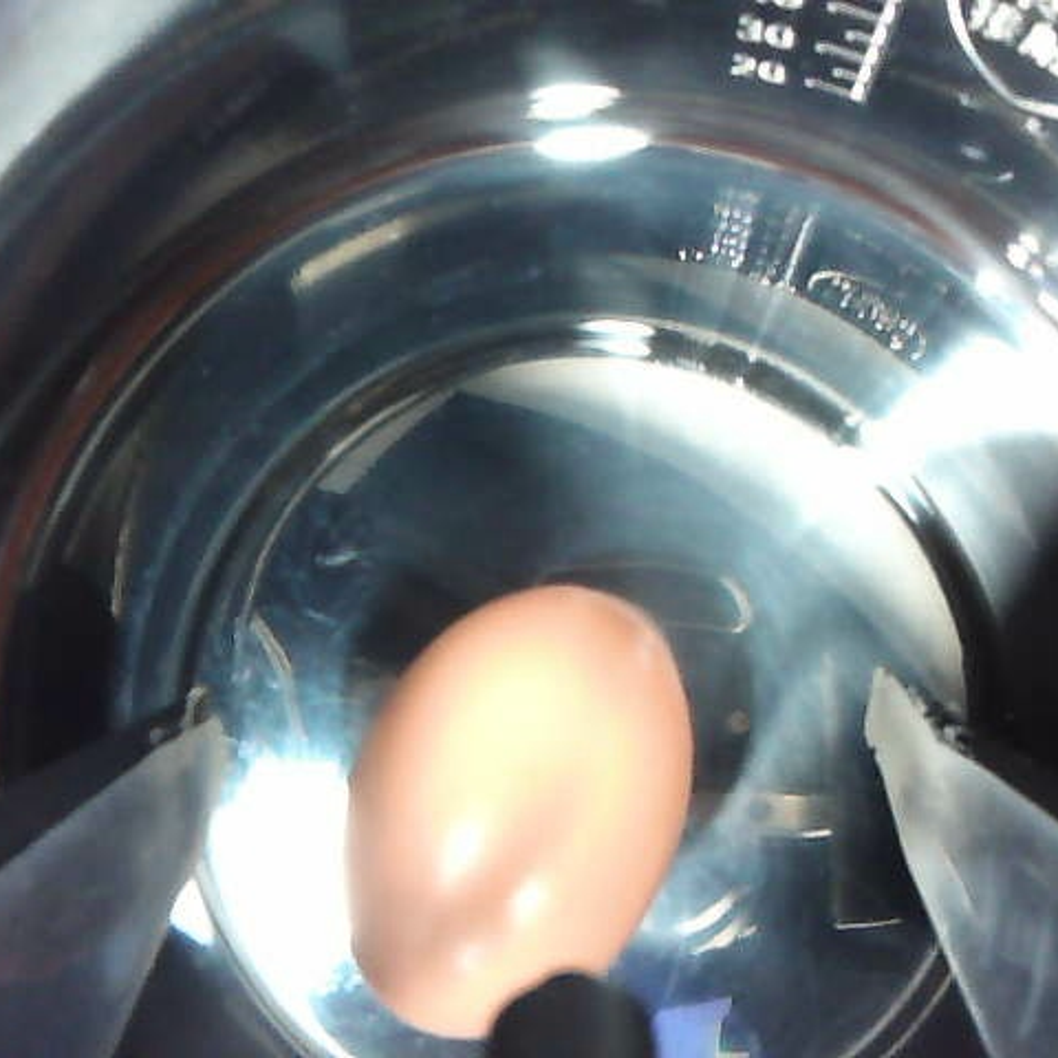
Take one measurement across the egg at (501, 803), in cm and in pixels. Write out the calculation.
True size ≈ 4.0 cm
Edges: (366, 736), (659, 883)
Size in pixels = √((659 - 366)² + (883 - 736)²) = 328 px
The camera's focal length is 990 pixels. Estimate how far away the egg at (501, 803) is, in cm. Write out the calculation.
Depth = focal length × true size / size in pixels = 990 × 4.0 / 328 = 12.1 cm
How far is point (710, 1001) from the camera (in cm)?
16.6
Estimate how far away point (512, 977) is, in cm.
10.9
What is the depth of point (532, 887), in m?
0.109
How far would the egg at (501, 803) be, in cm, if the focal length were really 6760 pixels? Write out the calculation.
Depth = focal length × true size / size in pixels = 6760 × 4.0 / 328 = 82.4 cm
